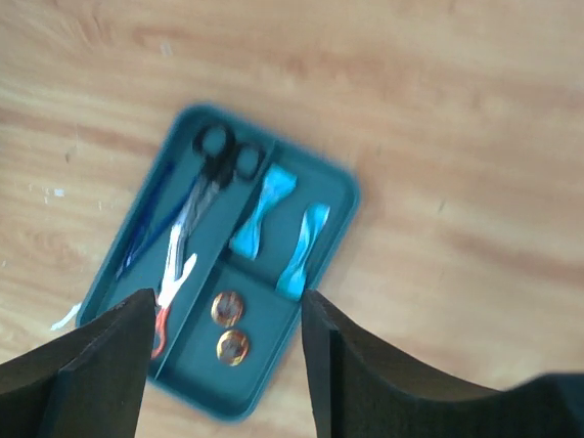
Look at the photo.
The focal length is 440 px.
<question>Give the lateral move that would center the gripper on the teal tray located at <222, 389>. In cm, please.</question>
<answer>Left: 1.2 cm.</answer>
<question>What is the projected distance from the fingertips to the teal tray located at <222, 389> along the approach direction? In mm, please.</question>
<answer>About 60 mm.</answer>
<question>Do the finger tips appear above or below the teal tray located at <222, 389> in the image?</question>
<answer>Above.</answer>
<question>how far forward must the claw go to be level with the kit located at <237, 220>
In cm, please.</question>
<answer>About 16.5 cm.</answer>
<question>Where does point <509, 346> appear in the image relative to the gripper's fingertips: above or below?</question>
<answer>Below.</answer>
